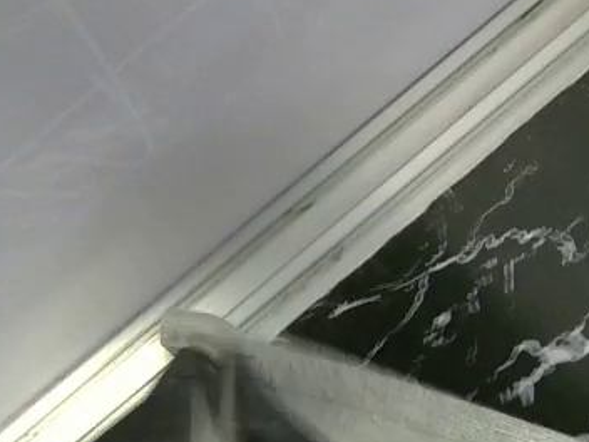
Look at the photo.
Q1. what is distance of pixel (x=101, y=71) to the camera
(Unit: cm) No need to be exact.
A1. 17 cm

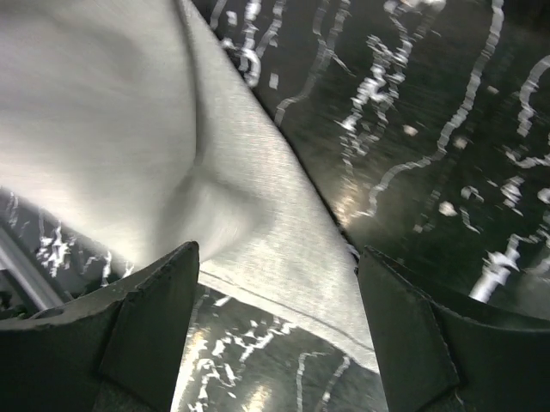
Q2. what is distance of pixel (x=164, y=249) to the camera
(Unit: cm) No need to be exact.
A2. 25 cm

